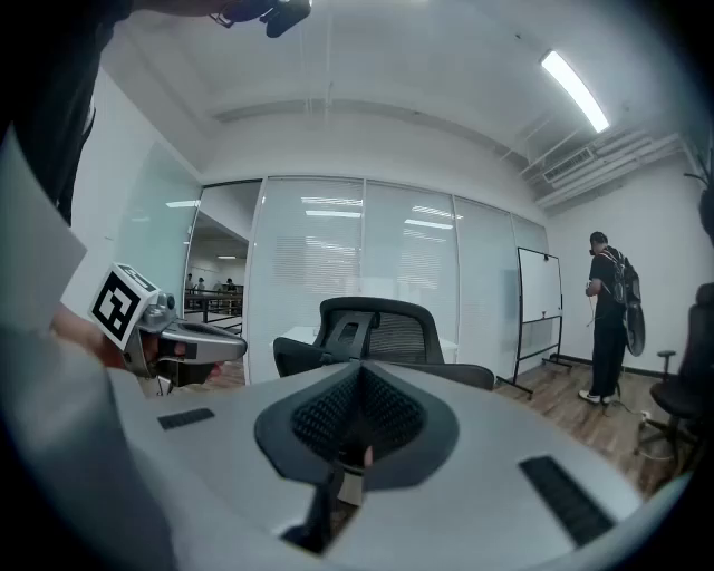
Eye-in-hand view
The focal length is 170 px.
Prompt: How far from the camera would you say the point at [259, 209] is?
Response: 1.53m

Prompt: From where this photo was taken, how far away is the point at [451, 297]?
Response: 1.69m

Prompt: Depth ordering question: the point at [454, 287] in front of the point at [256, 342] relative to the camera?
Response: No

